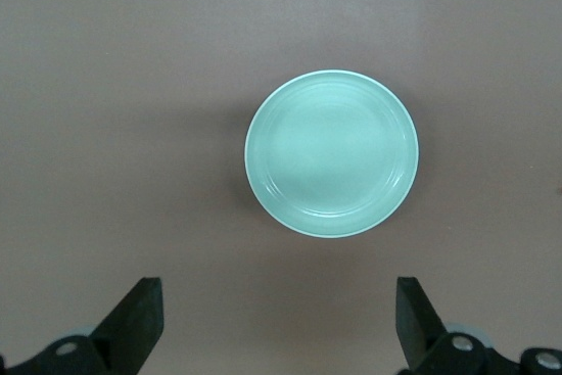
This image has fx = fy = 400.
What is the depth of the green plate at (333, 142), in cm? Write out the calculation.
Physical size ≈ 19.6 cm
Edges: (245, 153), (418, 153)
Size in pixels = 418 - 245 = 173 px
Depth = focal length × physical size / size in pixels = 400 × 19.6 / 173 = 45.3 cm
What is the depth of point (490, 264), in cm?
51.0
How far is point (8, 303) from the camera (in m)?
0.505
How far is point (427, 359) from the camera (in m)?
0.101
